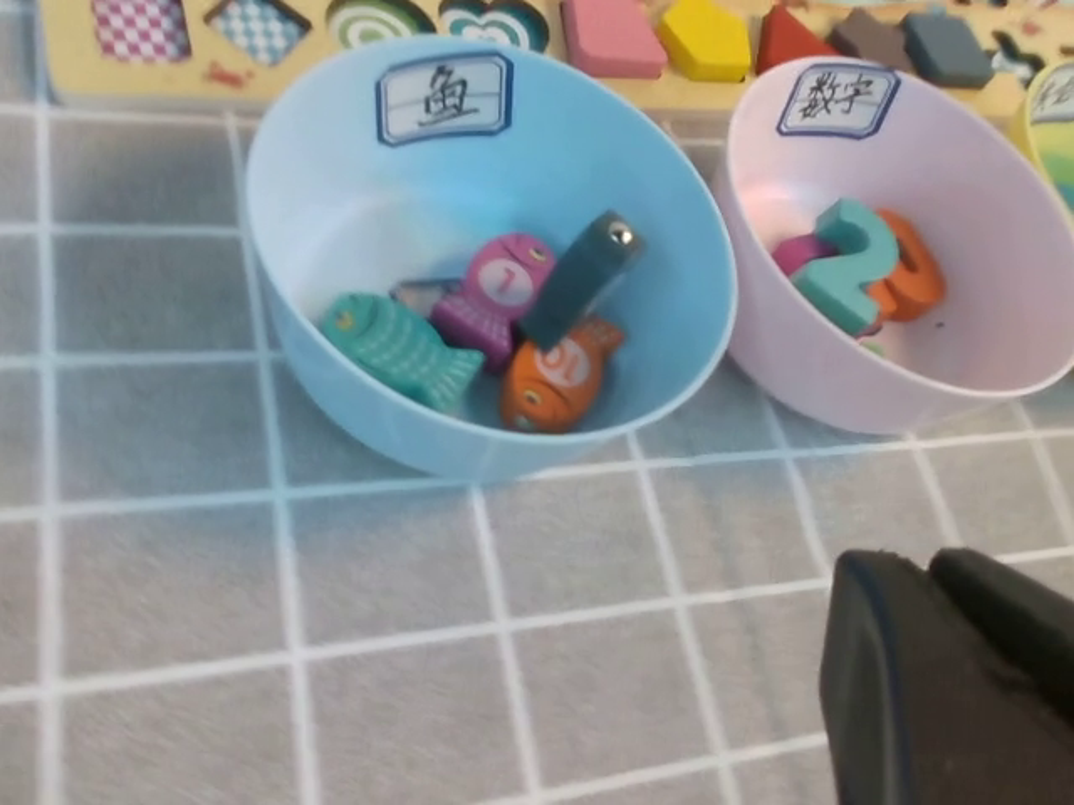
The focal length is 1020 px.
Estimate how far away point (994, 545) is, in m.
0.299
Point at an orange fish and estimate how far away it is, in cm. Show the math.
Position in the image: (549, 386)
Edge pixels: (516, 354), (597, 394)
Size in the image = √((597 - 516)² + (394 - 354)²) = 90 px
Physical size ≈ 2.3 cm
Distance from the camera = focal length · physical size / size in the image = 1020 · 2.3 / 90 = 26.1 cm
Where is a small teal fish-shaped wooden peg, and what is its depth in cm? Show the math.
Position in the image: (371, 327)
Edge pixels: (333, 307), (466, 389)
Size in the image = √((466 - 333)² + (389 - 307)²) = 156 px
Physical size ≈ 3.8 cm
Distance from the camera = focal length · physical size / size in the image = 1020 · 3.8 / 156 = 24.8 cm
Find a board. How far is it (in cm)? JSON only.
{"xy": [121, 54], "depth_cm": 28.1}
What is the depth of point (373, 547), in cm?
23.7
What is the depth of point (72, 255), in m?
0.249
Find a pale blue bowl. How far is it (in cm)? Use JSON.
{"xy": [359, 208], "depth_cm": 27.8}
